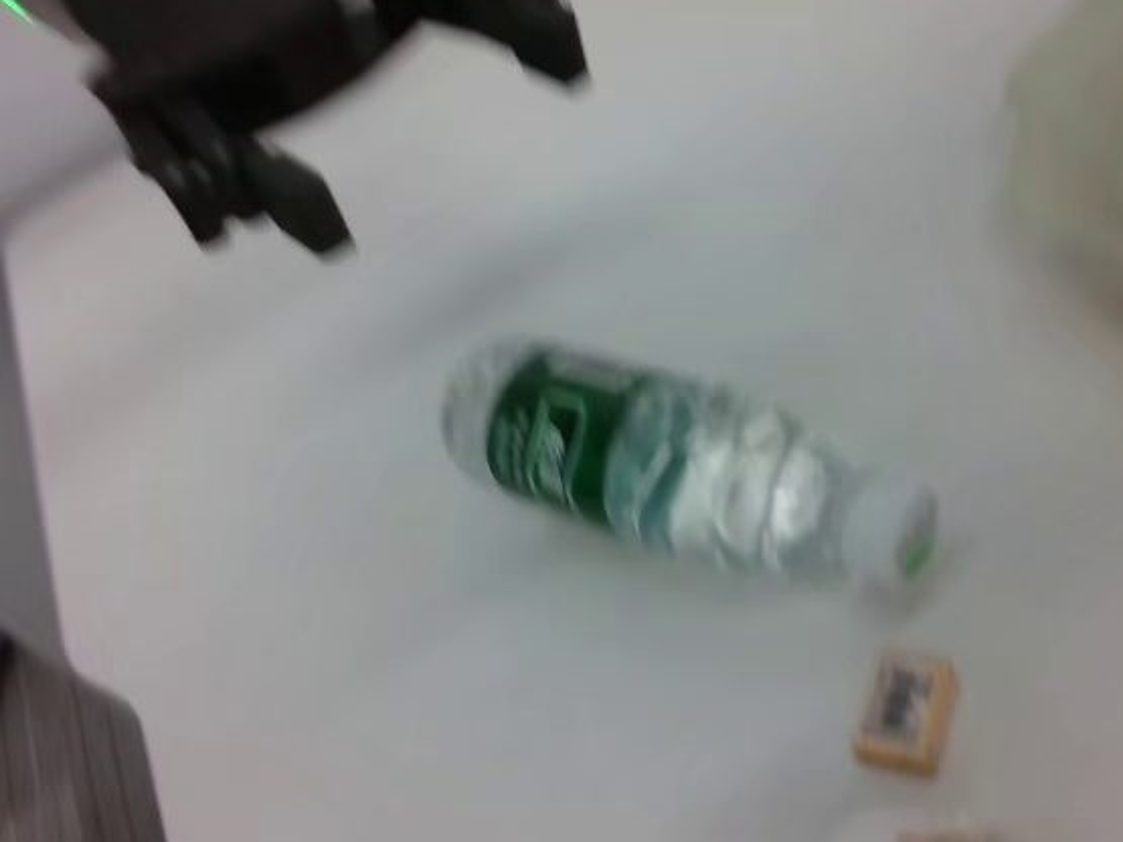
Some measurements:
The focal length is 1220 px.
Width of the eraser please. [cm] Number only.
2.3
Estimate the actual length of the eraser. [cm] Number only.
3.4
How wide must the gripper open to fit around the bottle? [cm] Number only.
5.7
How far is the bottle near (668, 468) from the eraser near (903, 715)? [cm] Number only.
10.2
How far from the camera would you say the eraser is? [cm] Number only.
34.6
